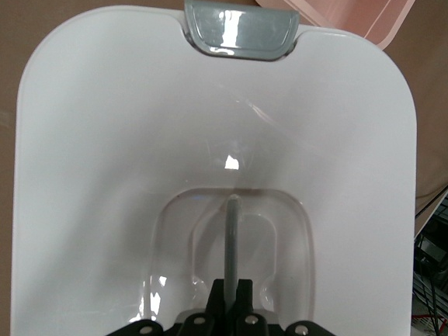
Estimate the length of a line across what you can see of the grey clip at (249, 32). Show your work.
Physical size ≈ 6.0 cm
Opposite edges: (185, 25), (294, 38)
Size in the image = sqrt((294 - 185)^2 + (38 - 25)^2) = 110 px
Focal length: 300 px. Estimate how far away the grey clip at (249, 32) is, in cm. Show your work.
Distance = focal length * physical size / size in the image = 300 * 6.0 / 110 = 16.4 cm
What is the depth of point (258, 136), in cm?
18.1
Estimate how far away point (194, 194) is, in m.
0.18
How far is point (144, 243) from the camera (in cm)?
18.1
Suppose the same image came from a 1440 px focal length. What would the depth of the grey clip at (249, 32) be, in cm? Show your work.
Distance = focal length * physical size / size in the image = 1440 * 6.0 / 110 = 78.5 cm
